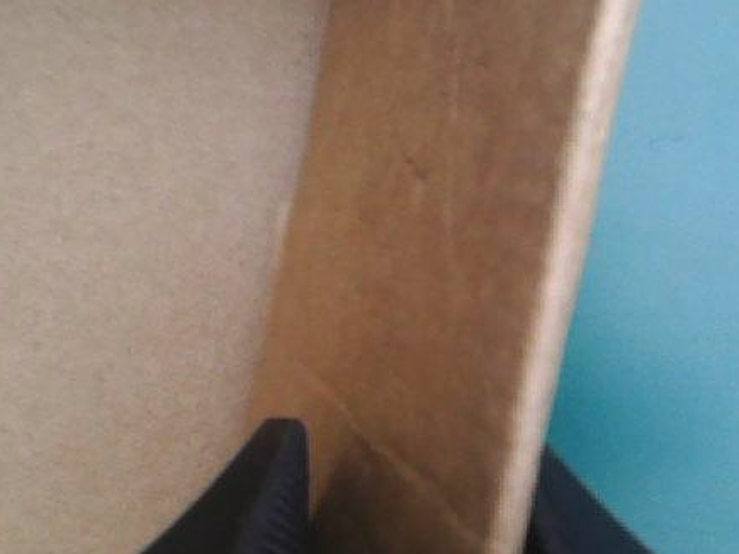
Q: Which of point (648, 254) and the box near (440, 231) is at the greater distance from the camera?
A: point (648, 254)
Q: Let me know whether point (539, 446) is farther from the camera than 21 centimeters.
A: no
Q: Say which is nearer to the lens: point (651, 218) or point (338, 288).
A: point (338, 288)
Q: What distance separates point (372, 39) from the camera?
A: 14.4 centimeters
Q: Which is closest to the camera between point (63, 357) and point (593, 63)?
A: point (593, 63)
Q: So how far is the box near (440, 231) from point (593, 63)?
A: 3.2 centimeters
